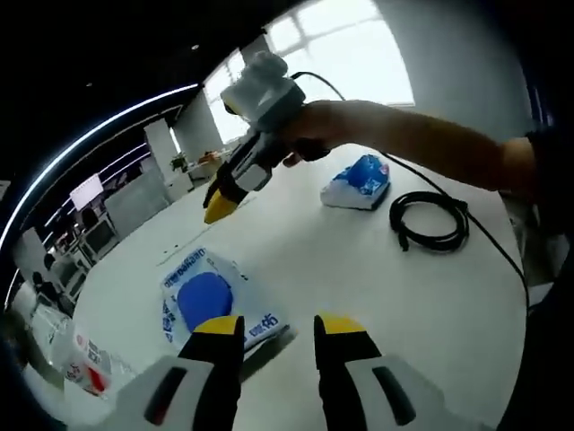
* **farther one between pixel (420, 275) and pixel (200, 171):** Pixel (200, 171).
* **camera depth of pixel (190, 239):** 16.0 in.
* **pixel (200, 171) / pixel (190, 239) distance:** 135.8 in.
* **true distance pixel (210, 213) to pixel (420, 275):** 9.7 in.
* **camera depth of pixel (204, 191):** 30.3 in.
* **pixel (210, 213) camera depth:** 8.3 in.
